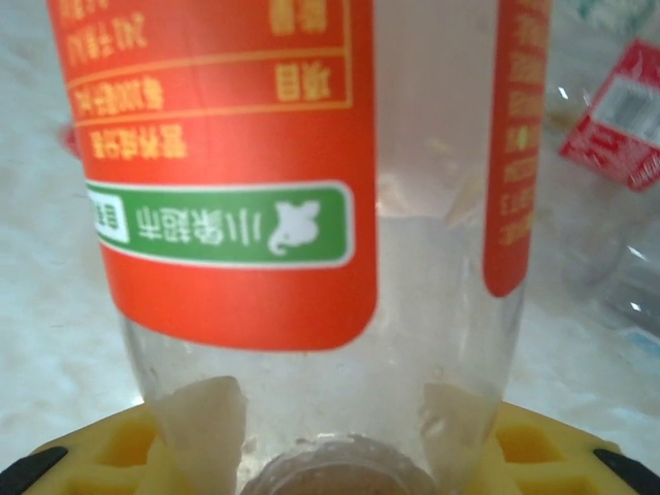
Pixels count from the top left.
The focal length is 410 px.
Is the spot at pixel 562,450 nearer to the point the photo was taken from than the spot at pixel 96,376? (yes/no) yes
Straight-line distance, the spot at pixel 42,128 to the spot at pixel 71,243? 10.9 cm
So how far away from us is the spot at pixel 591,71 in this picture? 25.2 cm
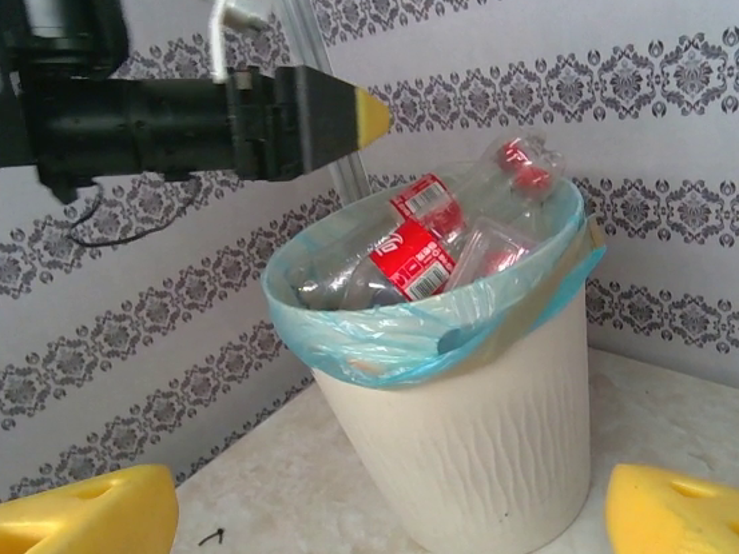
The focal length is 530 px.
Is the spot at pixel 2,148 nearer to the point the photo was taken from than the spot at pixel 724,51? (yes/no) yes
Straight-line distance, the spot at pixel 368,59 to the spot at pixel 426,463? 55.4 cm
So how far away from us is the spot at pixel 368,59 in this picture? 73.6 cm
